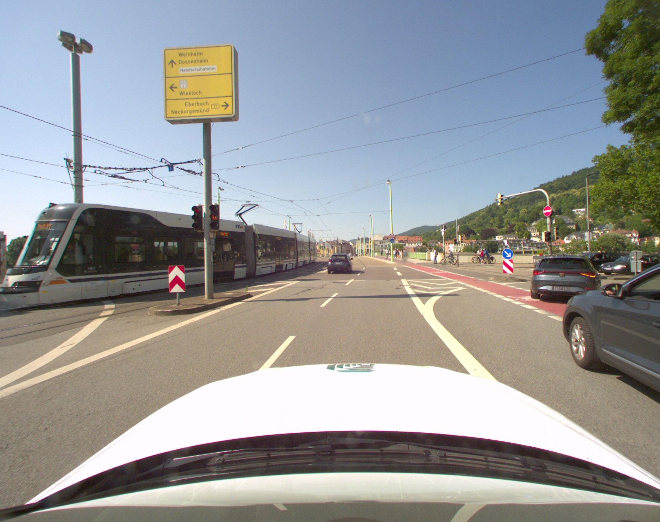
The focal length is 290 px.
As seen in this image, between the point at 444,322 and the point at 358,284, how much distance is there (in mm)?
8066

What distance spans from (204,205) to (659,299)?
1039cm

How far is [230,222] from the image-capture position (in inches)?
689

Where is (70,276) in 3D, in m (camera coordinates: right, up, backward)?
(-8.91, -0.52, -10.70)

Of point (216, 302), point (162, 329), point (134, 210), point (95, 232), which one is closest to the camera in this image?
point (162, 329)

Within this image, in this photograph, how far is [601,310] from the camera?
3235 mm

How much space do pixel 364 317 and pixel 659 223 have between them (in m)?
43.9

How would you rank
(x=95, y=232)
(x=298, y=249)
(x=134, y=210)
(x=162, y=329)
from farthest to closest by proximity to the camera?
1. (x=298, y=249)
2. (x=134, y=210)
3. (x=95, y=232)
4. (x=162, y=329)

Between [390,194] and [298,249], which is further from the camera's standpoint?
[390,194]

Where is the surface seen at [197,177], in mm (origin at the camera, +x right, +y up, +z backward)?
(-4109, 2602, -9403)

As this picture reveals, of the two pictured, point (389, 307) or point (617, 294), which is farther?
point (389, 307)

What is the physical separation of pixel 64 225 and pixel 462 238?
2849 centimetres

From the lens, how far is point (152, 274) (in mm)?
13103

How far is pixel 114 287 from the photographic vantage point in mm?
11776

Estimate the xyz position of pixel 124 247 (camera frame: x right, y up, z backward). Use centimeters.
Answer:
(-800, 54, -1199)

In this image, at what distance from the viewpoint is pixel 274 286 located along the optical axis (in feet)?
45.9

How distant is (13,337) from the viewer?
6291 mm

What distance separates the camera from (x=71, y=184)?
15626mm

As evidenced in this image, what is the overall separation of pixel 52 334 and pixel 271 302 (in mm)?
4851

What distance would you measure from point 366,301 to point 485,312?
11.3ft

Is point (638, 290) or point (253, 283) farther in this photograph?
point (253, 283)

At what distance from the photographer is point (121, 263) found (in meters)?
11.9

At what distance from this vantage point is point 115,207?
1179 cm
